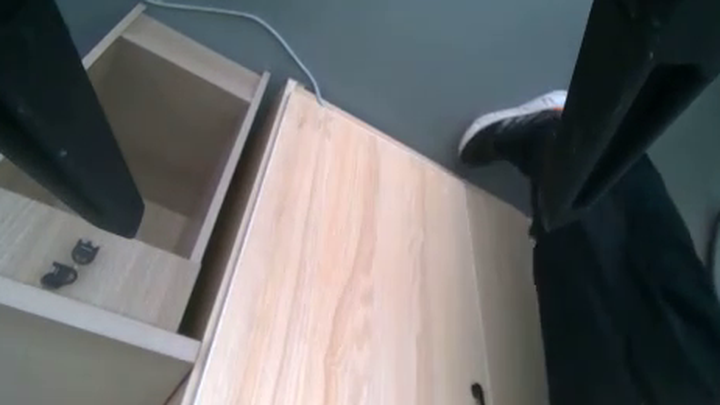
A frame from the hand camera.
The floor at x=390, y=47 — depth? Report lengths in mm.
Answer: About 1049 mm.
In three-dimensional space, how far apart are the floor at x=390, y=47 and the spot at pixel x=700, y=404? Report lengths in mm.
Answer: About 800 mm.
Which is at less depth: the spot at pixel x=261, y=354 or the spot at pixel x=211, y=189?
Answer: The spot at pixel x=261, y=354.
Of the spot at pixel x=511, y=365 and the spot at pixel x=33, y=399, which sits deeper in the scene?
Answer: The spot at pixel x=511, y=365.
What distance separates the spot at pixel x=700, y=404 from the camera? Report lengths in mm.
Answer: About 548 mm.
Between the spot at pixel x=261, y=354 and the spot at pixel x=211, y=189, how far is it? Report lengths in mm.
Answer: About 346 mm.
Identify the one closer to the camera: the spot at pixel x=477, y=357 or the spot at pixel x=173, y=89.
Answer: The spot at pixel x=477, y=357.
